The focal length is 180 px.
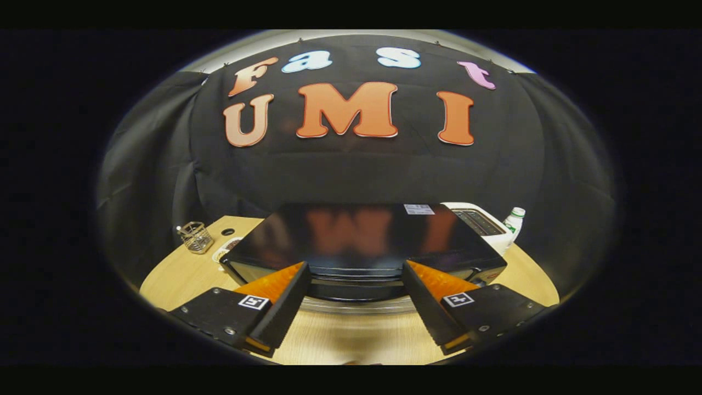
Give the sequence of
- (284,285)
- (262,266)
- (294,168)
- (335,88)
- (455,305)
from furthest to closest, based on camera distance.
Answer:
(294,168) → (335,88) → (262,266) → (284,285) → (455,305)

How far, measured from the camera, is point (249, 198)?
79.8cm

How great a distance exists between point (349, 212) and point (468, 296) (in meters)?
0.268

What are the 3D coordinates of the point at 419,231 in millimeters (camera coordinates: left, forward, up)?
(-95, 253, -45)

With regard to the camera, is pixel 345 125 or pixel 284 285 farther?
pixel 345 125

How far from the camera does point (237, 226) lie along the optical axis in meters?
0.568

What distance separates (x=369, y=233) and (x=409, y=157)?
51.2 cm

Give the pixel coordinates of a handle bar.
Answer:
(356, 288)

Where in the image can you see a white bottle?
(515,220)

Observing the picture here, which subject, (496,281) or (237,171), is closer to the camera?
(496,281)

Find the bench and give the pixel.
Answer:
(180,275)

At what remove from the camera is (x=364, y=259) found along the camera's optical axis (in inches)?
7.55

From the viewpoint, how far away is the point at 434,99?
537 millimetres

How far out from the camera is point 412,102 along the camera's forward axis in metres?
0.559

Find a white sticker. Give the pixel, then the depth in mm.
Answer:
(418,209), 337 mm

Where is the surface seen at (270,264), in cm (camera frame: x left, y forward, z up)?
(9.6, 17.5, -7.6)

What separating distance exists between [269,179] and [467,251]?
79.9 centimetres

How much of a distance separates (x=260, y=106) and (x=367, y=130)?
1.648 ft

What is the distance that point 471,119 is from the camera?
1.789ft

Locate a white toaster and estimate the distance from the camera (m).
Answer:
(482, 221), 0.355 m

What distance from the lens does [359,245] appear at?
22.1 cm

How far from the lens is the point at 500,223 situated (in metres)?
0.328

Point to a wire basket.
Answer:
(196, 237)
